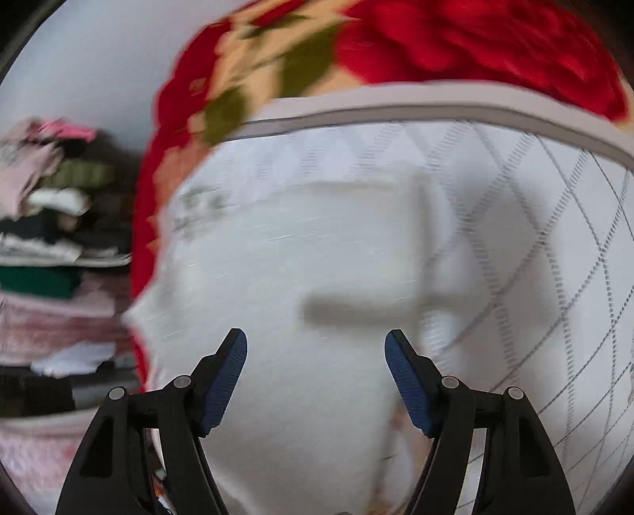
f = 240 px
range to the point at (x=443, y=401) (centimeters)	6.6
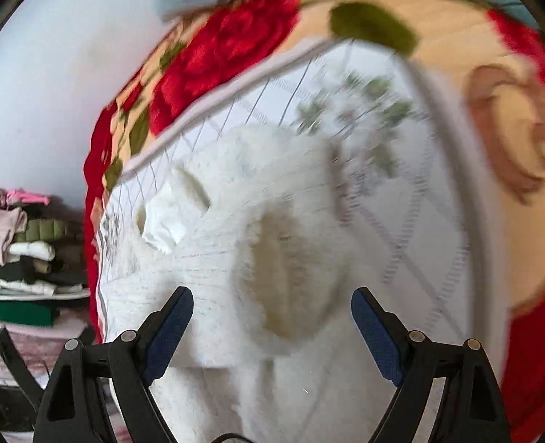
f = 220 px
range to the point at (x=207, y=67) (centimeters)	36.2
